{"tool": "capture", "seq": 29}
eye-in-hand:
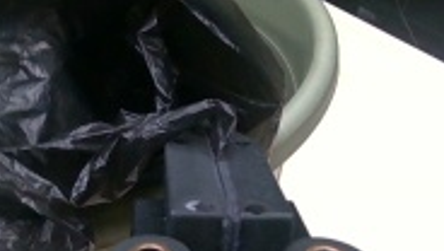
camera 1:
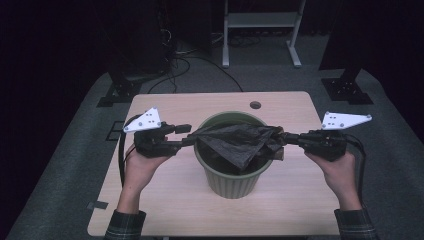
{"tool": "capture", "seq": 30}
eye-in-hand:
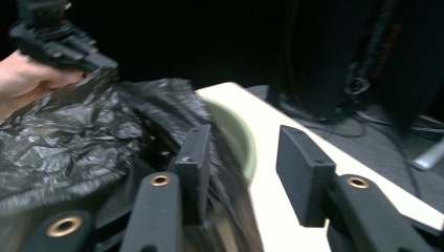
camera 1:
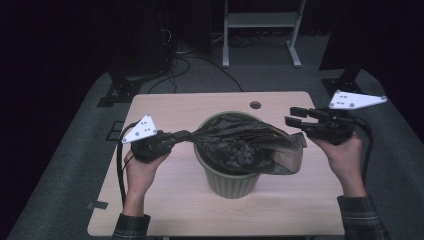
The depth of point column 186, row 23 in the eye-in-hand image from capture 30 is 48.4 inches.
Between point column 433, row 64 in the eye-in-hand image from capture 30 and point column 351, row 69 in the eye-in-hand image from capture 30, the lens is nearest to point column 433, row 64 in the eye-in-hand image from capture 30.
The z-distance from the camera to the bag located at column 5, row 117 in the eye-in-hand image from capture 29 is 3.8 inches.
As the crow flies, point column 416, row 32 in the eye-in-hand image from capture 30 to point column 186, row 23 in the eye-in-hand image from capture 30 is 59.0 inches.
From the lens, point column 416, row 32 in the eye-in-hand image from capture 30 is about 58.7 inches away.
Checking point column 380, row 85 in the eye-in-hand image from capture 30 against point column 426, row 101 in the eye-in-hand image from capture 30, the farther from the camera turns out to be point column 380, row 85 in the eye-in-hand image from capture 30.
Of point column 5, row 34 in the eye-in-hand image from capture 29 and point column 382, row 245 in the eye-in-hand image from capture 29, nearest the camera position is point column 5, row 34 in the eye-in-hand image from capture 29.
